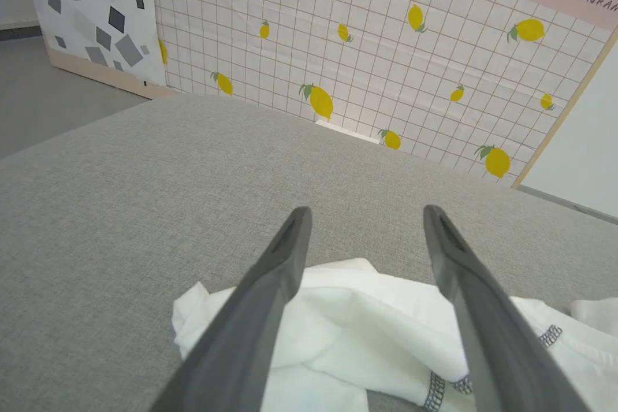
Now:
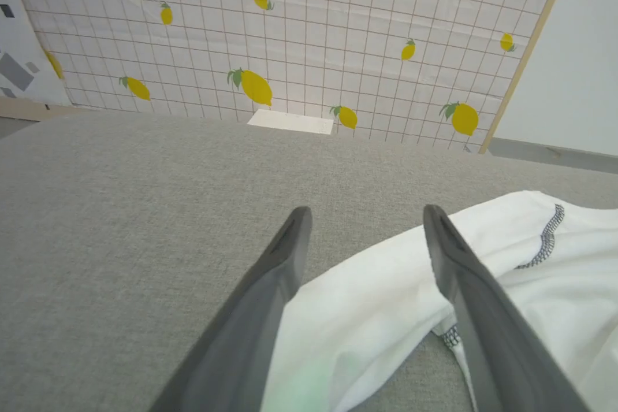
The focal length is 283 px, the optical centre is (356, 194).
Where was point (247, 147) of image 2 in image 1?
[329, 141]
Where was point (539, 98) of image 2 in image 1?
[571, 157]
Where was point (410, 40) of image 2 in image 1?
[460, 85]
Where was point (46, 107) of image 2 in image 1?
[144, 83]
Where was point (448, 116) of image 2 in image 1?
[482, 156]
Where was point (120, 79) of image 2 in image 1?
[212, 73]
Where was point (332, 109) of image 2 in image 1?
[381, 131]
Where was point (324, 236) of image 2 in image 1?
[381, 204]
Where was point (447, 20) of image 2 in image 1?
[496, 75]
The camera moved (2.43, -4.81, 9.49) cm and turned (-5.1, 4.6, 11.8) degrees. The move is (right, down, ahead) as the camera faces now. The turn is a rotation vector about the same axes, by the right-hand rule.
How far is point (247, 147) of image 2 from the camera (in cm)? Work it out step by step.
In image 1: (329, 141)
Lens distortion: small
Corrected for the turn = (329, 141) rotated by (5.1, -4.6, -11.8) degrees = (292, 123)
Disparity in x = 292 - 247 = 45 px
Pixels from centre = 292 - 356 = -64 px
Depth = (focal length * move right - pixels from centre * move ahead) / disparity = (283 * 2.43 - (-64) * 9.49) / 45 = (687.69 - (-607.36)) / 45 = 1295.05 / 45 = 28.8 cm
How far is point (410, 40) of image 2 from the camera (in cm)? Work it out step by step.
In image 1: (460, 85)
Lens distortion: small
Corrected for the turn = (460, 85) rotated by (5.1, -4.6, -11.8) degrees = (412, 41)
Disparity in x = 412 - 410 = 2 px, too small to triangulate
Depth ≈ 68.6 cm
